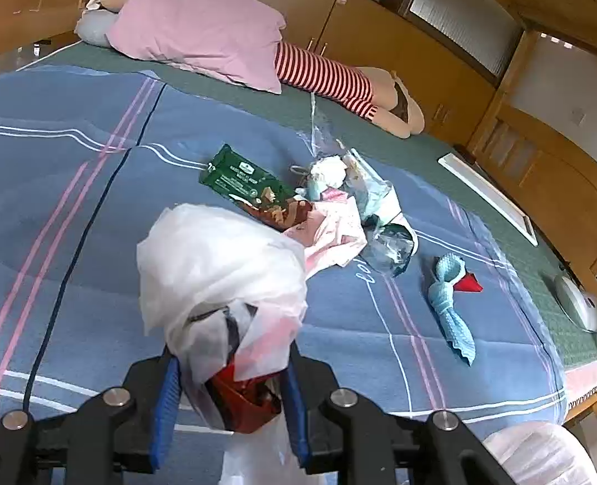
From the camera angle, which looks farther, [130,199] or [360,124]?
[360,124]

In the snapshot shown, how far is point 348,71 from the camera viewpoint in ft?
3.665

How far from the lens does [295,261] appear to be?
0.341 feet

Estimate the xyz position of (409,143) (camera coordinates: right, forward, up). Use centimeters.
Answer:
(41.0, 115.7, 35.2)

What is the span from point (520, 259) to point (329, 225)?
776 mm

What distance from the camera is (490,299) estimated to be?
49.1 centimetres

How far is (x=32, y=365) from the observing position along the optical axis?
14.2 cm

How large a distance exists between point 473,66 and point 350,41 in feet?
2.473

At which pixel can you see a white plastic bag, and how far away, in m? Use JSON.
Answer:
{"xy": [222, 275], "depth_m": 0.091}

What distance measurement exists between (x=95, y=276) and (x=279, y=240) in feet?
0.586

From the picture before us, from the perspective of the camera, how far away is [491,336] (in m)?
0.409

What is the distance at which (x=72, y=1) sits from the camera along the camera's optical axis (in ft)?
1.984

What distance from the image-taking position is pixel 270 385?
3.78 inches

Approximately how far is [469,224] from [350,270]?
48.8cm

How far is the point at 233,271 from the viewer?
9.2 centimetres

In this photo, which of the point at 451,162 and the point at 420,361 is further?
the point at 451,162

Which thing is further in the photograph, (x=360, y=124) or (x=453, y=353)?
(x=360, y=124)

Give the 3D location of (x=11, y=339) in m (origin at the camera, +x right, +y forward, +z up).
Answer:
(-0.168, 0.145, -0.059)
